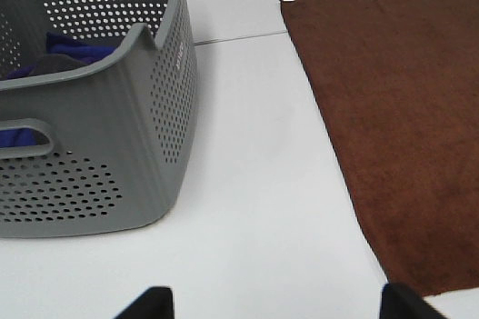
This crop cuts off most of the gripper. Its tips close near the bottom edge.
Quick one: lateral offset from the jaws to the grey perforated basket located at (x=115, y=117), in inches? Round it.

5 inches to the left.

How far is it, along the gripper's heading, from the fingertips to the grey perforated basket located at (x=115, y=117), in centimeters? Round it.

25 centimeters.

